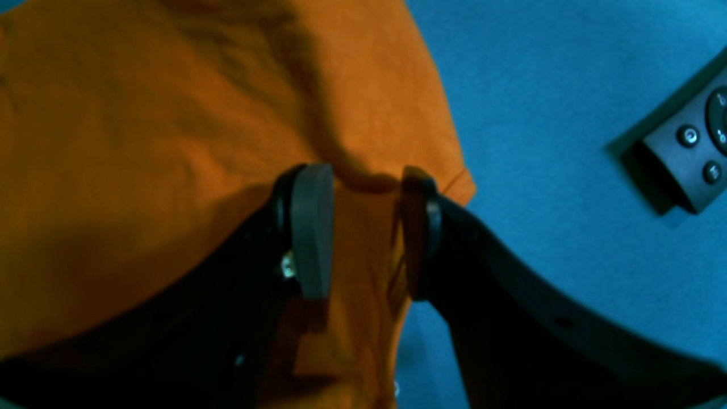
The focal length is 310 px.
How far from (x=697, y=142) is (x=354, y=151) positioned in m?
0.140

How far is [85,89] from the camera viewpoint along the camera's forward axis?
0.425ft

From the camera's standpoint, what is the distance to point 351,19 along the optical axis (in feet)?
0.386

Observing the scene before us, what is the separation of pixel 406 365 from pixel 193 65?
16.1 cm

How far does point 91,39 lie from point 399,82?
132 mm

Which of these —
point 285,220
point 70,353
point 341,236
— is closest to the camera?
point 70,353

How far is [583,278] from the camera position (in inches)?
5.48

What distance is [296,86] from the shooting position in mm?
122

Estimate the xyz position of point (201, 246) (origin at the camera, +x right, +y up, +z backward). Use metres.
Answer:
(-0.067, -0.017, -0.129)

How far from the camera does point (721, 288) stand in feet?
0.443

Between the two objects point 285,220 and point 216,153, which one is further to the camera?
point 216,153

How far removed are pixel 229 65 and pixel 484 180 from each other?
0.393ft

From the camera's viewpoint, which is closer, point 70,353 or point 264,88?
point 70,353

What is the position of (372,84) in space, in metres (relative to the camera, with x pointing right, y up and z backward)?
(0.003, 0.046, -0.119)

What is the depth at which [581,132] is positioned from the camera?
0.138 meters

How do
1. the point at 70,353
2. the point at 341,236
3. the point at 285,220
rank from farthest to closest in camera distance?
the point at 341,236 > the point at 285,220 > the point at 70,353

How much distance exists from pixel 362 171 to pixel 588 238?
0.107m

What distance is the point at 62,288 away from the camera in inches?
5.06

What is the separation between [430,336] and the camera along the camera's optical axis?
0.145 metres

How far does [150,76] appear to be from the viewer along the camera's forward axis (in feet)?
0.421

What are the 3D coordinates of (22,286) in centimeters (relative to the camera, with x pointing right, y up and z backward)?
(-14.4, -3.4, -12.8)
